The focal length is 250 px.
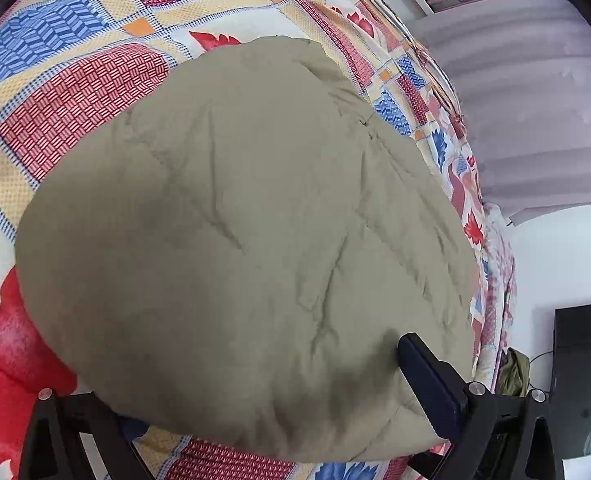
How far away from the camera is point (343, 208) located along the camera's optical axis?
0.126 metres

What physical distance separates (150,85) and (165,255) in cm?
10.0

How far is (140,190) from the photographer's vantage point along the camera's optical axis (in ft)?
0.252

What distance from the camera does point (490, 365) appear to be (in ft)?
1.877

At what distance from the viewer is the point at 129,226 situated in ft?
0.237

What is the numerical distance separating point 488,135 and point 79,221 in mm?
1166

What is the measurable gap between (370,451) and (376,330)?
0.079 metres

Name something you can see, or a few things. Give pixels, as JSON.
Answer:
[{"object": "bed", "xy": [82, 90]}]

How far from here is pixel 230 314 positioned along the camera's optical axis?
81 millimetres

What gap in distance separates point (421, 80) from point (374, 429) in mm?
654

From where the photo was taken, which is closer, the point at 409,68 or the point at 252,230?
the point at 252,230

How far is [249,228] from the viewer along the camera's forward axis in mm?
95

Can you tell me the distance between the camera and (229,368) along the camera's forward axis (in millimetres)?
75

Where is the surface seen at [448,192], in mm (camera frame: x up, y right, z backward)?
(110, 330, -471)

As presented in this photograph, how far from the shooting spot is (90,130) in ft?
0.262

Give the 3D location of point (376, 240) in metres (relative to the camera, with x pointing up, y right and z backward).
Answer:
(0.000, 0.044, -0.132)

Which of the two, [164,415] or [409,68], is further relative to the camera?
[409,68]

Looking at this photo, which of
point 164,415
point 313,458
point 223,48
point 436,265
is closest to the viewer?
point 164,415
